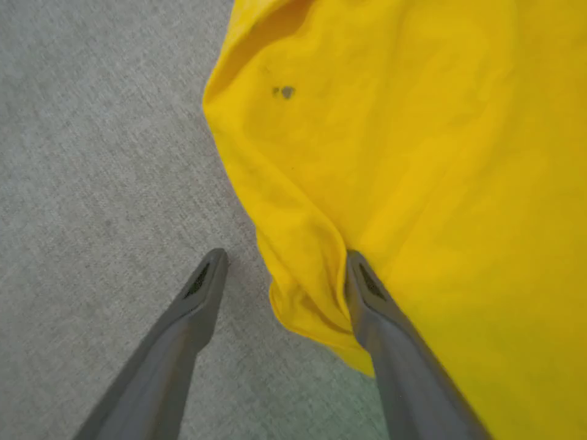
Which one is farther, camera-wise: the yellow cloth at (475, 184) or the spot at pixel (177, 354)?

The yellow cloth at (475, 184)

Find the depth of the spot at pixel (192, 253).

10 cm

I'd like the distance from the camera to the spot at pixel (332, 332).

9 cm

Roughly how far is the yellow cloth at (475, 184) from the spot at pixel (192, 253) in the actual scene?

10 cm

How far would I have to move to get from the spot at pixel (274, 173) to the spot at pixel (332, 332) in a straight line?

5 cm

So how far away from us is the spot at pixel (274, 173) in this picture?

9 cm

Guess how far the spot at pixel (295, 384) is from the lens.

10 cm

